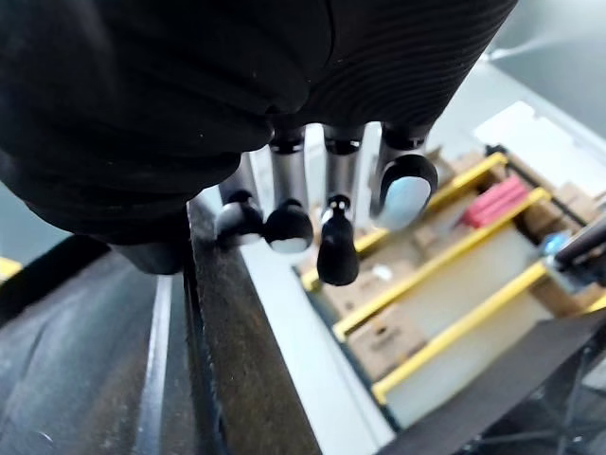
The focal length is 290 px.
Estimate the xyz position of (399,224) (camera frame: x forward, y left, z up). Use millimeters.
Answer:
(130, -47, 7)

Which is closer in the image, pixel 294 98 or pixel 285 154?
pixel 294 98

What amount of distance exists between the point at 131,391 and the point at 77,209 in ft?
0.31

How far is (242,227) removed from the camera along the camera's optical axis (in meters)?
0.12

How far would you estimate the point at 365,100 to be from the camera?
0.08 meters

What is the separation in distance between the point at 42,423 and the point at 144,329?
3.13 inches

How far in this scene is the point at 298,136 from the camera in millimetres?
108

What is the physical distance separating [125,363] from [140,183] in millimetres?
112

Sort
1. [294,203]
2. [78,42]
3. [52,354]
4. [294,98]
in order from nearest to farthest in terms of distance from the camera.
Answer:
[78,42]
[294,98]
[294,203]
[52,354]

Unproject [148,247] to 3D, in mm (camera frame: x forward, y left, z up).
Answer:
(87, 45, -3)

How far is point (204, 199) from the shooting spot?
130 mm

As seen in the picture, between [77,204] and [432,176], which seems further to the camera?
[432,176]

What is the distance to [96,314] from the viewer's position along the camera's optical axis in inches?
7.40

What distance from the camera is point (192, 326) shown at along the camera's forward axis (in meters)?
0.08

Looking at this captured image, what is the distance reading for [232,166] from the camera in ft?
0.23

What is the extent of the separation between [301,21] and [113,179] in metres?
0.05

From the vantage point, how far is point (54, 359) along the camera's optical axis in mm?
180

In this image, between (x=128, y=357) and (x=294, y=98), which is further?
(x=128, y=357)

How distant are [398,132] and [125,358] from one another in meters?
0.15

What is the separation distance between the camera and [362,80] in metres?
0.07

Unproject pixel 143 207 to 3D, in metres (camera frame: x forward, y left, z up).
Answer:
(0.070, 0.037, 0.008)

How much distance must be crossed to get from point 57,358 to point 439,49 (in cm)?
24.4

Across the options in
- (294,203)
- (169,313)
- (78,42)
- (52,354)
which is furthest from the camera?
(52,354)
